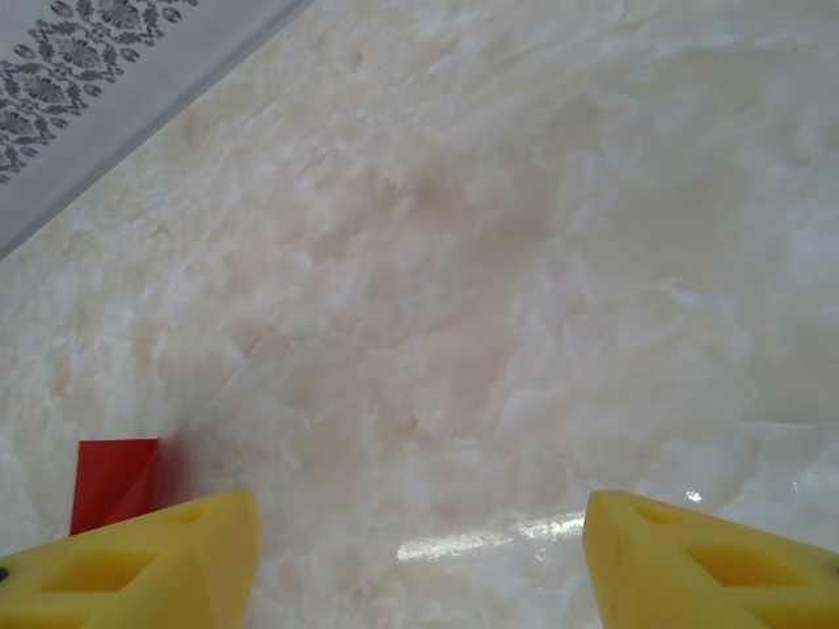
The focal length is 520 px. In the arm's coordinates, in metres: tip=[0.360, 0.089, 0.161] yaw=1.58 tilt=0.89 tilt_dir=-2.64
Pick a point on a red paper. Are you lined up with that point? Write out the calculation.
Red paper: pixel (114, 472)
Where the gripper would land if it went straight down: (598, 495)
Error right in the image ≈ -0.282 m
Error up in the image ≈ 0.011 m
Image right, in the arm's axes = (cos(yaw), sin(yaw)) = (cos(1.58), sin(1.58)) = (-0.009, 1.000)
Image up, in the arm's axes = (-sin(yaw), cos(yaw)) = (-1.000, -0.009)
Move = error right · image right + error up · image up = -0.282 · (-0.009, 1.000) + 0.011 · (-1.000, -0.009) = (-0.008, -0.282) m
Target = tip + move = (0.360, 0.089) + (-0.008, -0.282) = (0.352, -0.193) m
Distance to move = √((-0.008)² + (-0.282)²) = 0.282 m
Lined up (within 0.02 m)? 0.282 ≥ 0.02, so no
